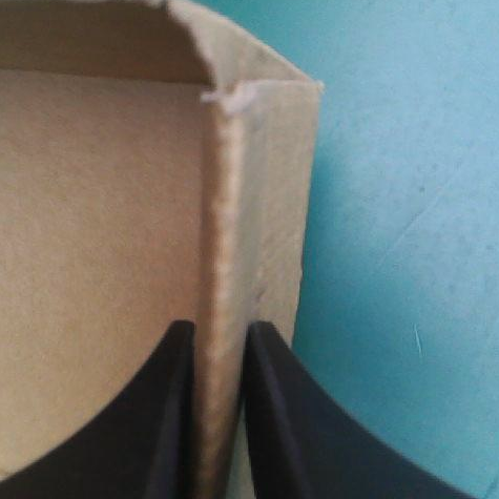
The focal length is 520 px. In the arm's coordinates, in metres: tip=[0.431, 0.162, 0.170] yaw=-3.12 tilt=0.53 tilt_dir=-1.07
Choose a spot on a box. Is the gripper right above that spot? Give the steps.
Box: pixel (97, 158)
Spot straight below the gripper: (275, 326)
Gap right in the picture ≈ -0.063 m
Gap up in the picture ≈ 0.063 m
Picture right, in the arm's axes = (cos(yaw), sin(yaw)) = (cos(-3.12), sin(-3.12)) = (-1.000, -0.022)
Picture up, in the arm's axes = (-sin(yaw), cos(yaw)) = (0.022, -1.000)
Move = gap right × picture right + gap up × picture up = -0.063 × (-1.000, -0.022) + 0.063 × (0.022, -1.000) = (0.064, -0.062) m
Target = tip + move = (0.431, 0.162) + (0.064, -0.062) = (0.495, 0.100) m
Distance to move = √(0.064² + (-0.062)²) = 0.089 m
Lined up (within 0.02 m)? 0.089 ≥ 0.02, so no
